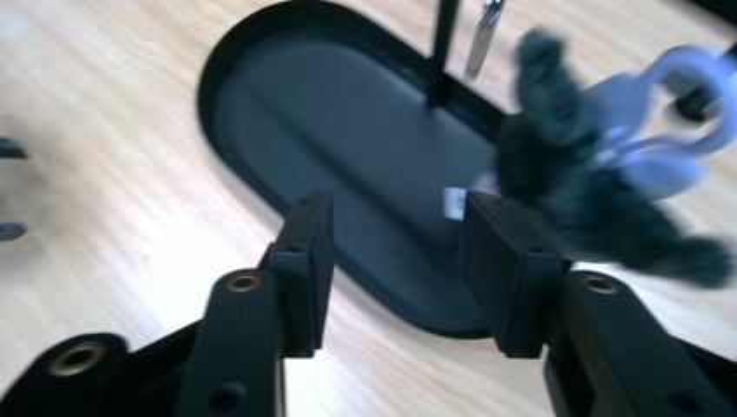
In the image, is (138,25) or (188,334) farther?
(138,25)

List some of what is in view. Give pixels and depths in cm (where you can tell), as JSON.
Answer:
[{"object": "black tray", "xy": [348, 138], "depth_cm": 29.1}, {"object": "pale looped clip", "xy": [661, 131]}, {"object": "dark fuzzy toy", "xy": [574, 190], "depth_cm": 13.6}]

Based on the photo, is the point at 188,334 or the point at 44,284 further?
the point at 44,284

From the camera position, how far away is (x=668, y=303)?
252 mm

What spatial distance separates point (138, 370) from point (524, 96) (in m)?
0.133

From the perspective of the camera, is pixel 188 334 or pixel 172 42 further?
pixel 172 42

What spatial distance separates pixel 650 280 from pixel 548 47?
0.216m

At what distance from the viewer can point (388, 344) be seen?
0.842 feet

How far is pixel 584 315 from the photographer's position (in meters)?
0.061

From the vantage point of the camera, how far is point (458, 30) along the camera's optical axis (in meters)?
0.314

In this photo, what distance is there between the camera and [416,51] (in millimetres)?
288

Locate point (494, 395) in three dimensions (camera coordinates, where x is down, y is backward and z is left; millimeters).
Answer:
(122, -245, -83)

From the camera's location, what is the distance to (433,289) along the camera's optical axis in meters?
0.263

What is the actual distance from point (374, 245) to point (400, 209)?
33 millimetres

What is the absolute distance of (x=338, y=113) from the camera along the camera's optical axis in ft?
0.974

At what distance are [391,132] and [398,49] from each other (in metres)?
0.067

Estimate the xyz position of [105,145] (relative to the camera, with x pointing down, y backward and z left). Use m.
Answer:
(-0.052, -0.308, 0.215)

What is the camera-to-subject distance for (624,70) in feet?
0.975
